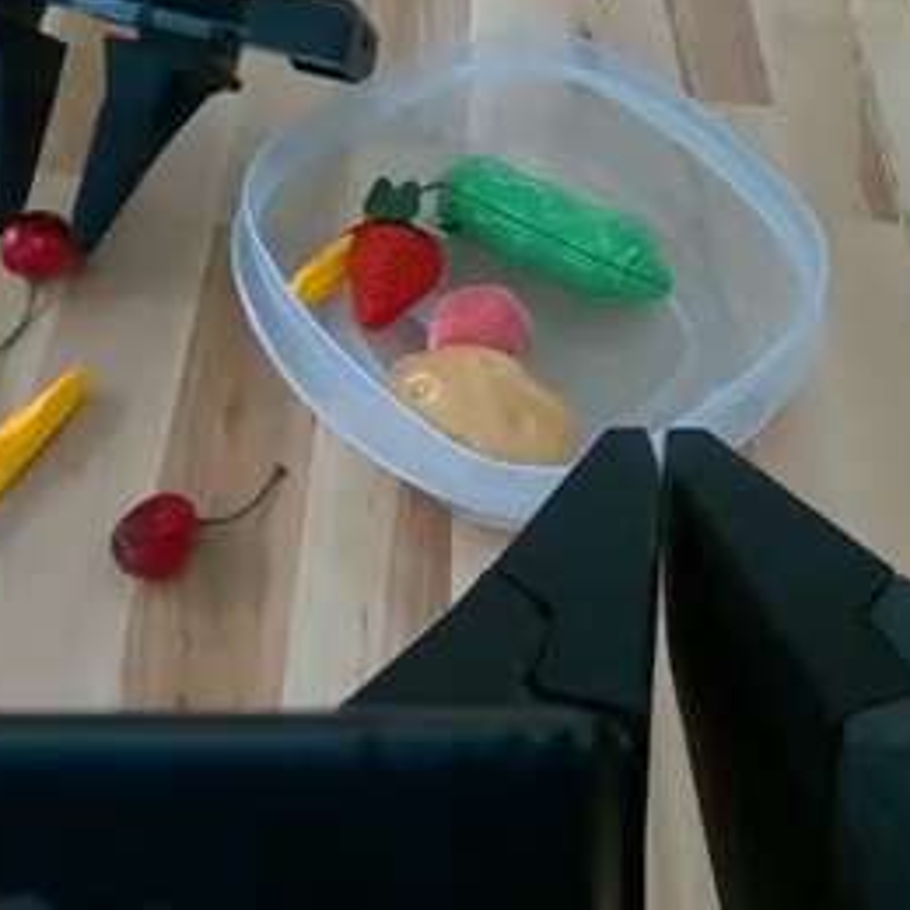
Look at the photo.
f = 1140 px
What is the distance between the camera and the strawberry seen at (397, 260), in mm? 379
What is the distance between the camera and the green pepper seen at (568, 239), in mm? 392
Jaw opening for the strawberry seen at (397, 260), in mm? 31
